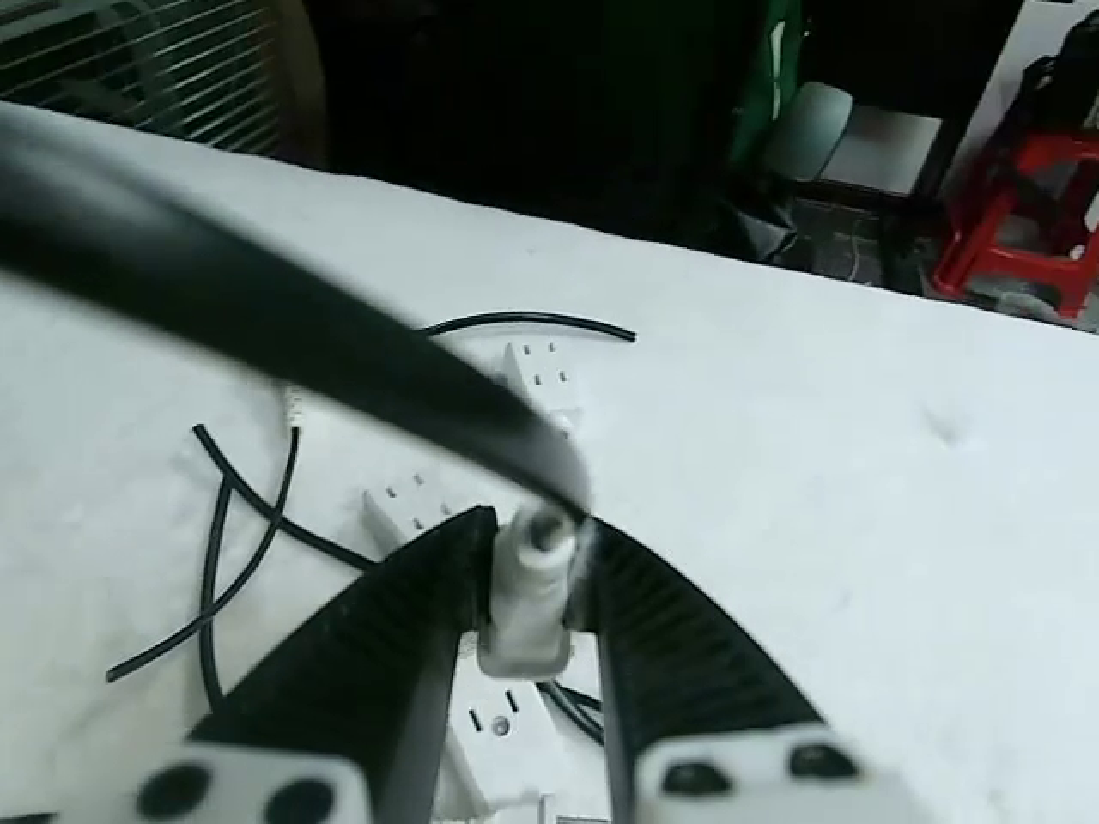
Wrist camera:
Question: If the white plug and the socket were slid sideways until both sat on one line of sight from the camera, which would be hidden behind the other, the socket or the white plug? Format: JSON
Answer: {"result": "the socket"}

Question: Starting at the camera, which would the arm touch after the longer straight move, the socket or the white plug? Format: JSON
Answer: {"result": "the socket"}

